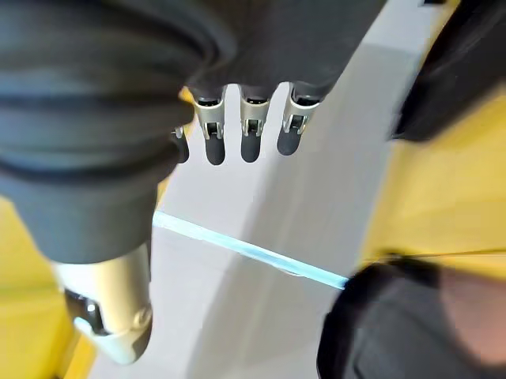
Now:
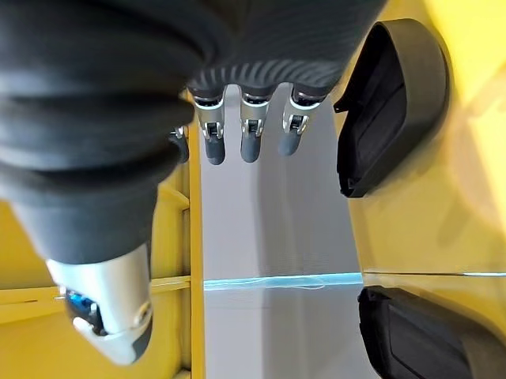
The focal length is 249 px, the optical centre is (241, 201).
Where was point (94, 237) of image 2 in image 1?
on the gripper
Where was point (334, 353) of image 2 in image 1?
[282, 351]
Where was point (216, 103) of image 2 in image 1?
on the gripper
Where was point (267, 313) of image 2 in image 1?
[229, 280]
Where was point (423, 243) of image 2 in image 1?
out of view
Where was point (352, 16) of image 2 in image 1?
on the gripper
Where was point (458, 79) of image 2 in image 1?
out of view
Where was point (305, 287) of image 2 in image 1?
[282, 270]
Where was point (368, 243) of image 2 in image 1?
[391, 216]
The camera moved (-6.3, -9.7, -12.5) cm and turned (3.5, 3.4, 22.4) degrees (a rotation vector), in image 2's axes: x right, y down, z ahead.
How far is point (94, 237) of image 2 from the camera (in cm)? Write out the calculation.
Match in image 1: it moves with the camera, so can't triangulate
Estimated depth ≈ 6.7 cm
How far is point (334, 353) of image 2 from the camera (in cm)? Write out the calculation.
Match in image 1: (282, 351)
Lens distortion: small
Corrected for the turn = (282, 351) rotated by (-3.5, -3.4, -22.4) degrees = (327, 345)
Parallax in y = 345 − 353 = -8 px, too small to triangulate
Estimated depth ≈ 73.4 cm
